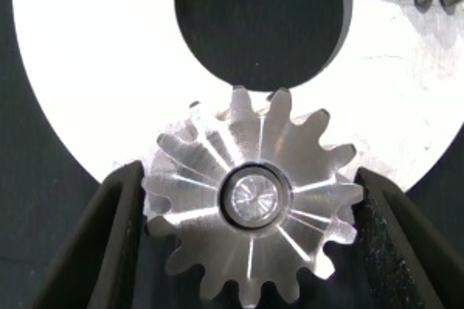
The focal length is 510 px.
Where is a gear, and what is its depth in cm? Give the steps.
Location: (259, 194)
Edge pixels: (150, 216), (347, 179)
Apparent span = √((347 - 150)² + (216 - 179)²) = 200 px
Real span ≈ 4.3 cm
Depth = focal length × real span / apparent span = 510 × 4.3 / 200 = 11.0 cm
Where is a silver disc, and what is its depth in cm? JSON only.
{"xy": [118, 75], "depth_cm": 13.5}
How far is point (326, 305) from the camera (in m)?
0.160
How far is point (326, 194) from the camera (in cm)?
10.8
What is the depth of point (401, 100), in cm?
14.2
